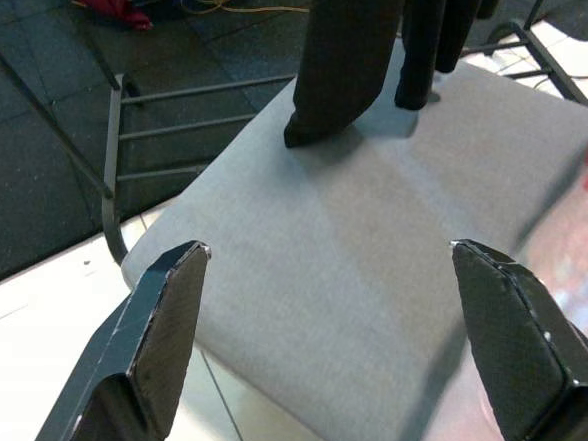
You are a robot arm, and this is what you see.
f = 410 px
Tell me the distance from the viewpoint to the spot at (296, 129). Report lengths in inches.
approximately 19.9 inches
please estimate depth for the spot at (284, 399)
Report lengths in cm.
approximately 39.2 centimetres
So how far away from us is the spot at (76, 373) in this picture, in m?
approximately 0.069 metres
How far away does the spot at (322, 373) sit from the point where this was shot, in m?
approximately 0.388 metres
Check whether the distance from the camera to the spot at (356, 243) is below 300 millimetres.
no
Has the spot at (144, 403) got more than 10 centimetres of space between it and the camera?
no
